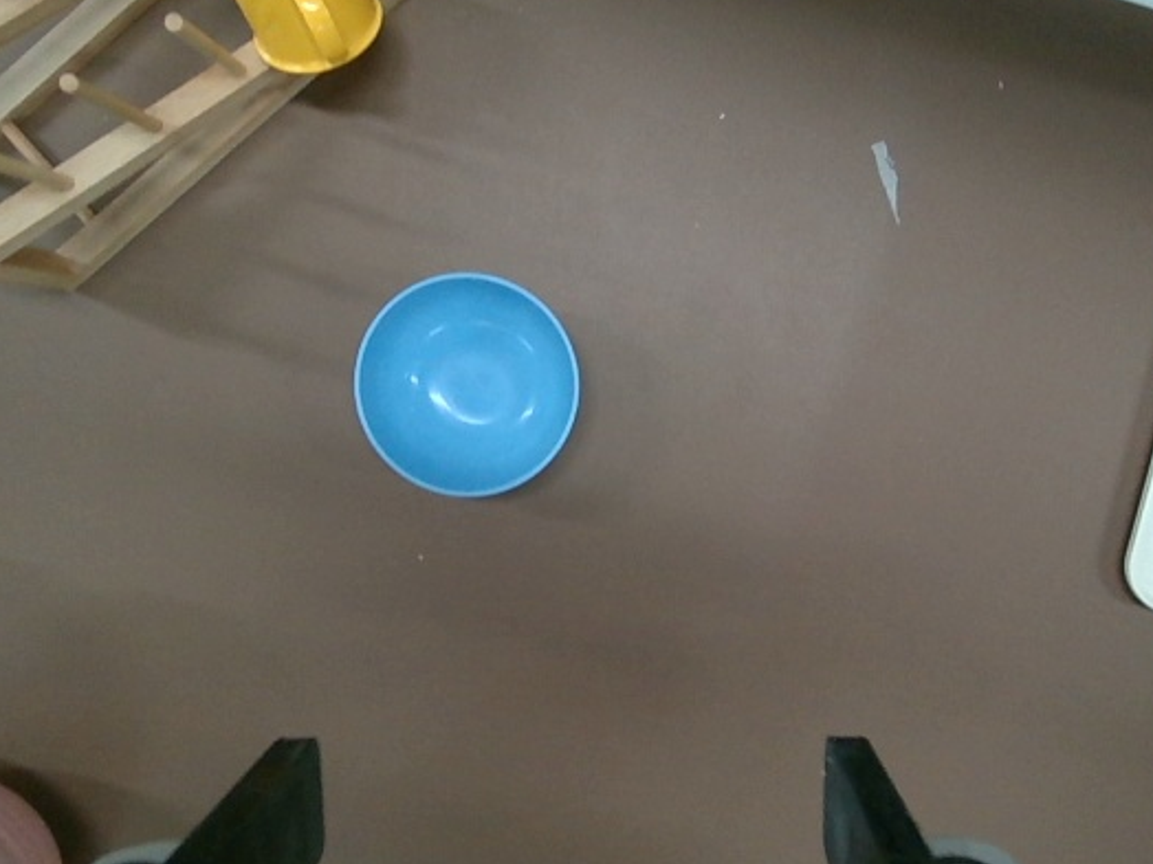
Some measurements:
Point to a blue bowl. Write 'NOT_FOUND' for anything that's not in the picture.
(x=469, y=383)
